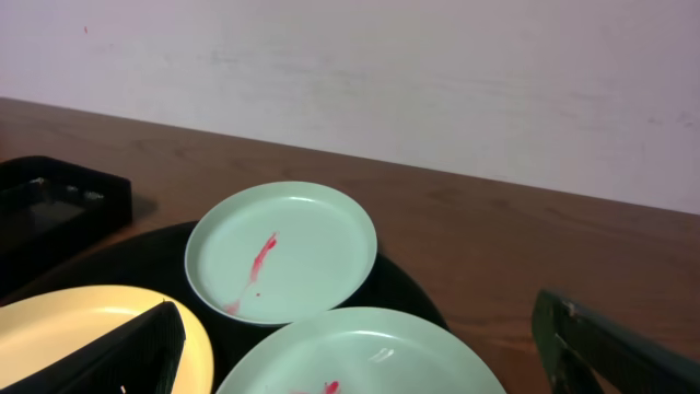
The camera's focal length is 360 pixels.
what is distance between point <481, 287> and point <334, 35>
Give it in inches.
That's roughly 16.0 in.
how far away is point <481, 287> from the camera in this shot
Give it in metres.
0.359 m from the camera.
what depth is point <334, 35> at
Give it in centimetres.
About 53.2 cm.
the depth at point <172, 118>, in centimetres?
Point <172, 118> sits about 68.4 cm away.
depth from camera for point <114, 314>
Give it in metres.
I'd estimate 0.281 m.
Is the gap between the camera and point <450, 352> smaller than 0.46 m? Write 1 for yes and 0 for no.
1
